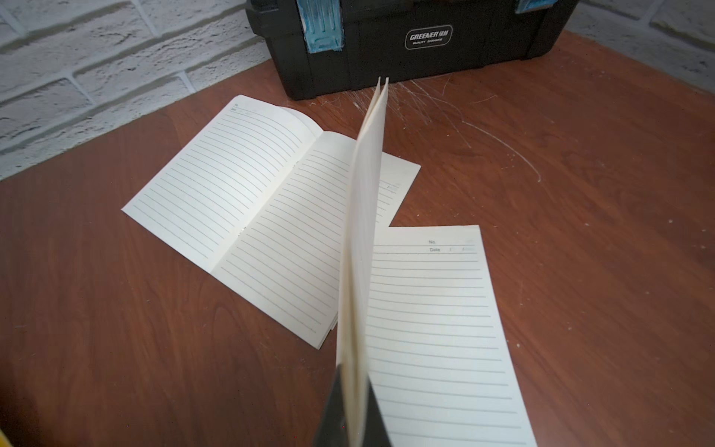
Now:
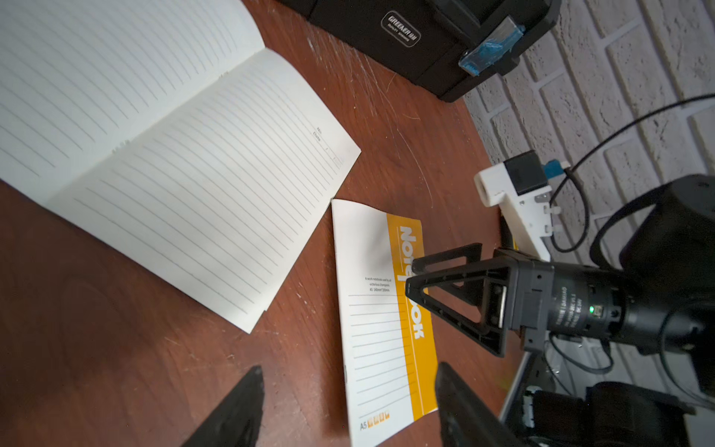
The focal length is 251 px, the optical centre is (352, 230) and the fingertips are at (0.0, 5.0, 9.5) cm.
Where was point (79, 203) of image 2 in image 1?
[222, 269]
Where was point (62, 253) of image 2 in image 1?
[216, 296]
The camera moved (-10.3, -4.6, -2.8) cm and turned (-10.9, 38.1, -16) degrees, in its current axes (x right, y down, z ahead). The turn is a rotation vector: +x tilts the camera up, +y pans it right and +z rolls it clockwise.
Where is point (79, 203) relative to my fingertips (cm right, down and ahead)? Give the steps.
In image 1: (222, 269)
Lens distortion: small
With the camera's turn undone = (222, 269) rotated by (10.9, -38.1, 16) degrees = (-205, 112)
Parallax in x = -205 - 79 = -284 px
Pixels from centre = -205 - 352 = -557 px
Depth = (focal length × move right - pixels from centre × move ahead) / parallax = (251 × (-10.3) - (-557) × (-2.8)) / (-284) = (-2585.3 - 1559.6) / (-284) = -4144.9 / (-284) = 14.6 cm
Right of the camera = (x - centre x) × depth / focal length = (79 - 352) × 14.6 / 251 = -15.9 cm
Down from the camera = (y - centre y) × depth / focal length = (203 - 230) × 14.6 / 251 = -1.6 cm
From the fingertips = (right, down, depth) - fingertips = (-15.9, -1.6, 14.6) - (0.0, 5.0, 9.5) = (-15.9, -6.6, 5.1) cm
Between the fingers? no
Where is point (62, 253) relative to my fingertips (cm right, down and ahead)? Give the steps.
In image 1: (216, 296)
Lens distortion: small
With the camera's turn undone = (216, 296) rotated by (10.9, -38.1, 16) degrees = (-242, 165)
Parallax in x = -242 - 62 = -304 px
Pixels from centre = -242 - 352 = -594 px
Depth = (focal length × move right - pixels from centre × move ahead) / parallax = (251 × (-10.3) - (-594) × (-2.8)) / (-304) = (-2585.3 - 1663.2) / (-304) = -4248.5 / (-304) = 14.0 cm
Right of the camera = (x - centre x) × depth / focal length = (62 - 352) × 14.0 / 251 = -16.2 cm
Down from the camera = (y - centre y) × depth / focal length = (253 - 230) × 14.0 / 251 = 1.3 cm
From the fingertips = (right, down, depth) - fingertips = (-16.2, 1.3, 14.0) - (0.0, 5.0, 9.5) = (-16.2, -3.7, 4.5) cm
Between the fingers? no
